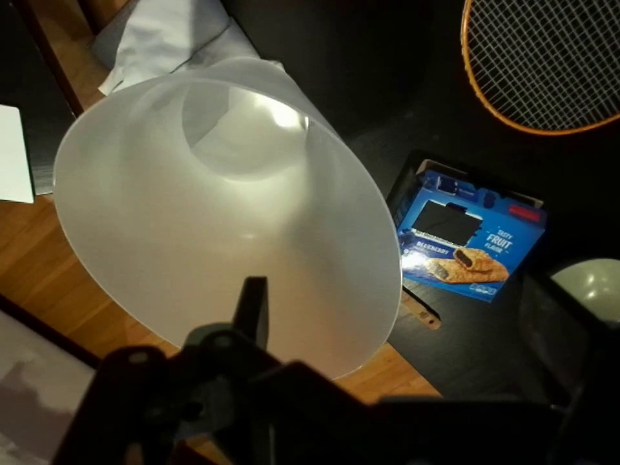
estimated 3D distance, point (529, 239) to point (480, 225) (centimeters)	7.8
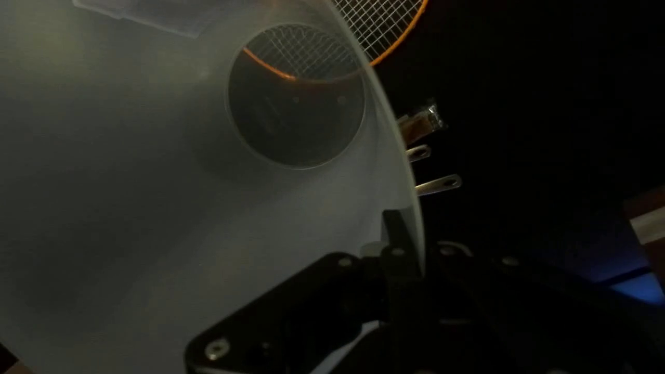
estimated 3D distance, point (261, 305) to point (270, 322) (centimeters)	0.8
